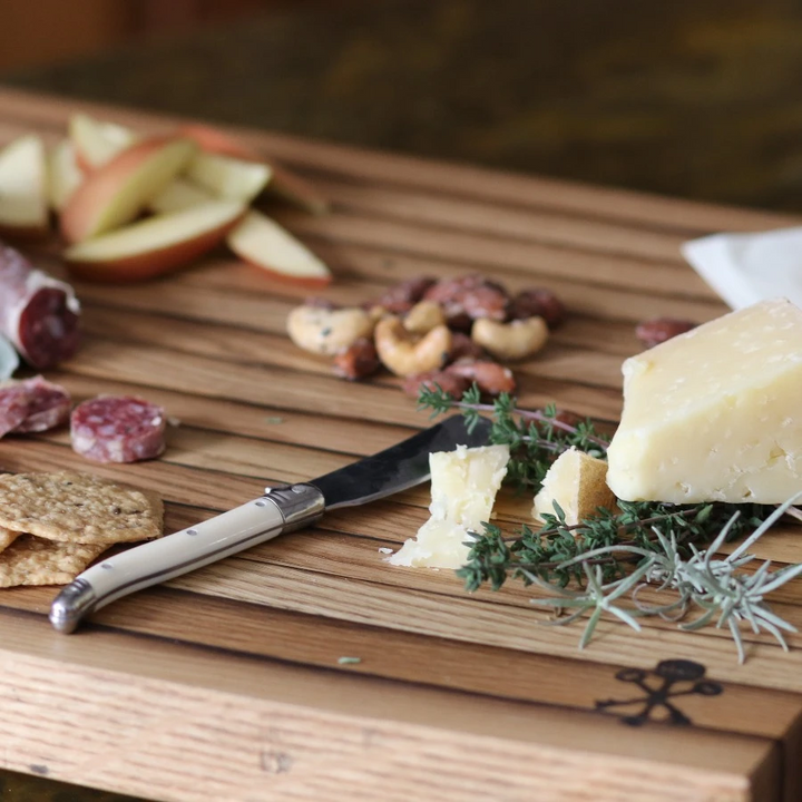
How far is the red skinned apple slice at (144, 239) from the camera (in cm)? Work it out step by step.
Edge pixels: (68, 267), (248, 208)
True size ≈ 7.1 cm
Apparent size = sqrt((248 - 68)^2 + (267 - 208)^2) = 189 px
Focal length ≈ 3520 px
Depth = focal length * true size / apparent size = 3520 * 7.1 / 189 = 132.2 cm
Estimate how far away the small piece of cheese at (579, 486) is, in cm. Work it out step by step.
Edge pixels: (533, 499), (615, 499)
True size ≈ 2.7 cm
Apparent size = 615 - 533 = 82 px
Depth = focal length * true size / apparent size = 3520 * 2.7 / 82 = 115.9 cm
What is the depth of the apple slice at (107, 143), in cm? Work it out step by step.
Edge pixels: (68, 136), (138, 136)
True size ≈ 2.8 cm
Apparent size = 138 - 68 = 70 px
Depth = focal length * true size / apparent size = 3520 * 2.8 / 70 = 140.8 cm
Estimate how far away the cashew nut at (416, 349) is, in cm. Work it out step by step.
Edge pixels: (374, 343), (452, 343)
True size ≈ 2.7 cm
Apparent size = 452 - 374 = 78 px
Depth = focal length * true size / apparent size = 3520 * 2.7 / 78 = 121.8 cm
